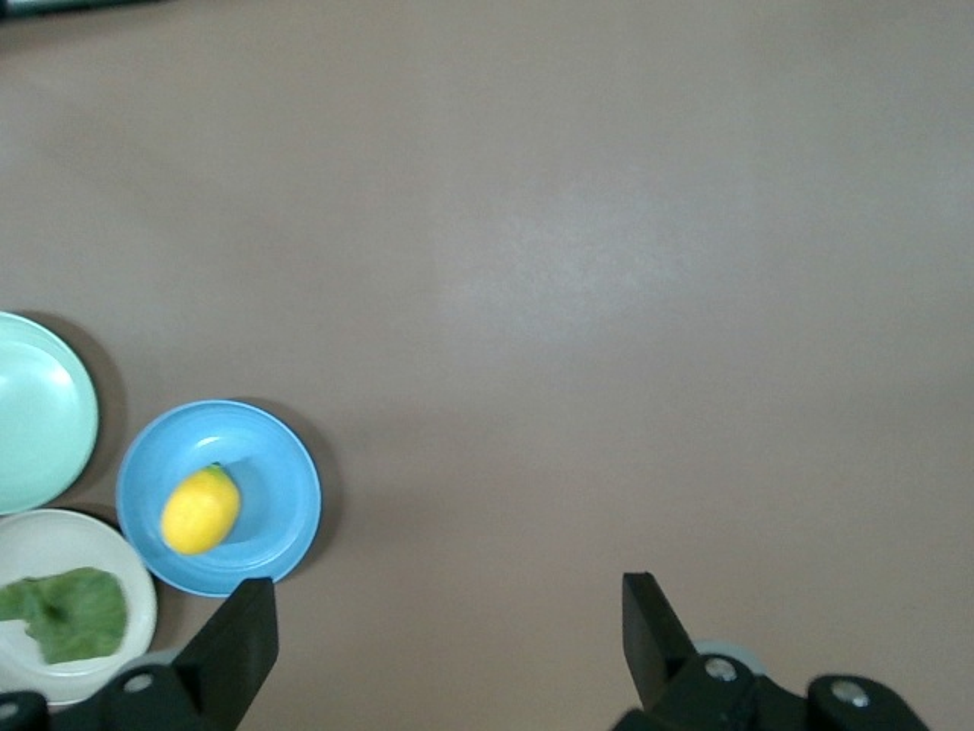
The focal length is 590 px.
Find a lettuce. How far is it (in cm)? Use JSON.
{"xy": [67, 616], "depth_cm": 60.2}
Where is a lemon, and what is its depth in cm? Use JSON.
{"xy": [197, 510], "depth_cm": 55.2}
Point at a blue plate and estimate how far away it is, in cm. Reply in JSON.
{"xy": [286, 495], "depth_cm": 59.9}
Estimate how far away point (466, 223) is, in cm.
58.8
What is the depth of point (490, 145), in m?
0.582
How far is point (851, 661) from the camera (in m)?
0.629
